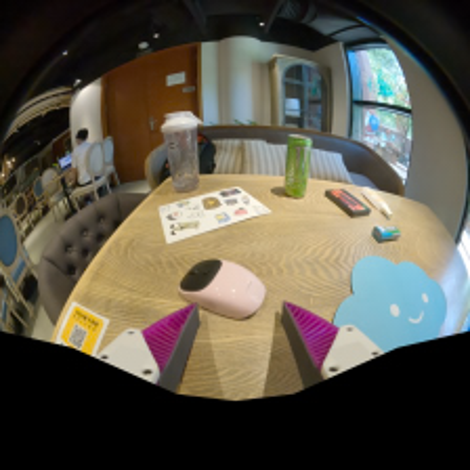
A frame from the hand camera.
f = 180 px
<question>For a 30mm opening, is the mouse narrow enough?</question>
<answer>No</answer>
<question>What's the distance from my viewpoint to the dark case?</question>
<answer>384mm</answer>
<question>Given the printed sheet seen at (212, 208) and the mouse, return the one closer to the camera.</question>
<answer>The mouse</answer>
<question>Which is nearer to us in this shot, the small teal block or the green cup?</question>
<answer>The small teal block</answer>
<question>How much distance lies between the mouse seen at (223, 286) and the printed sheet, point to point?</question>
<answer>233mm</answer>
